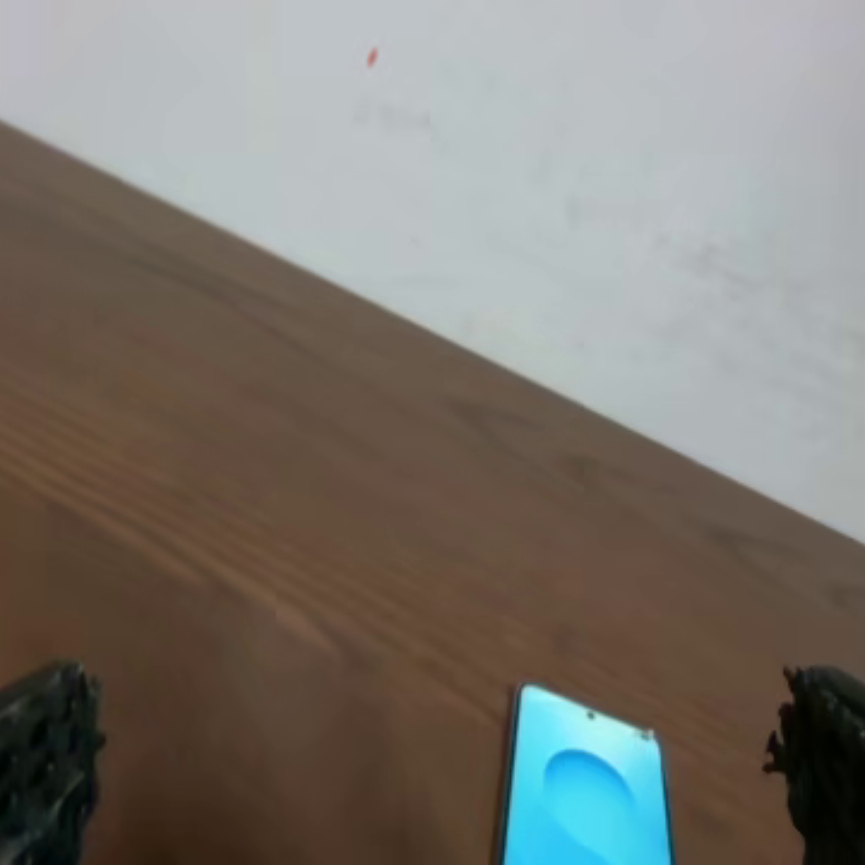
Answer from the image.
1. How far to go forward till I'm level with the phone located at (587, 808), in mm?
About 132 mm.
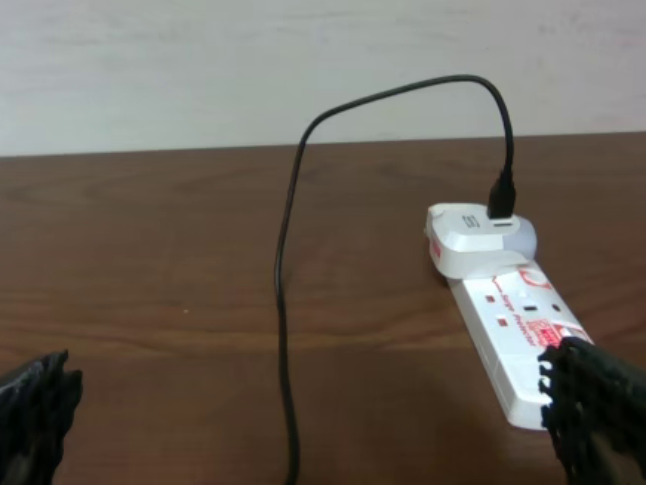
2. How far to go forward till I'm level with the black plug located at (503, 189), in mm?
About 244 mm.
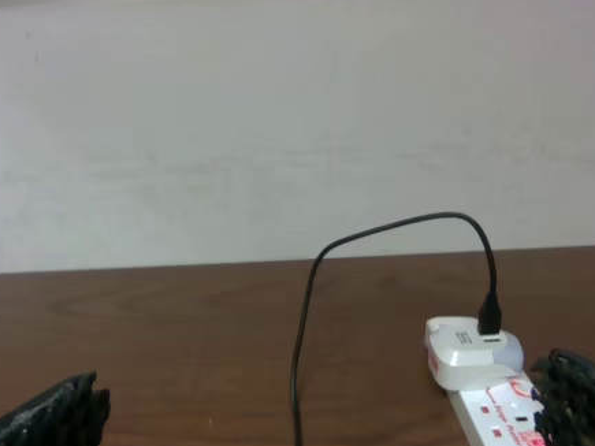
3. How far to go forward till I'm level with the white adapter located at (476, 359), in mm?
About 197 mm.
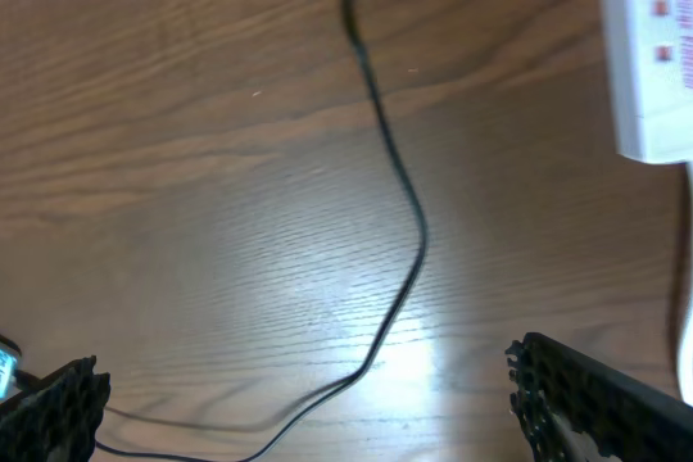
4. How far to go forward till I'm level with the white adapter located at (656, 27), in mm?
About 159 mm.
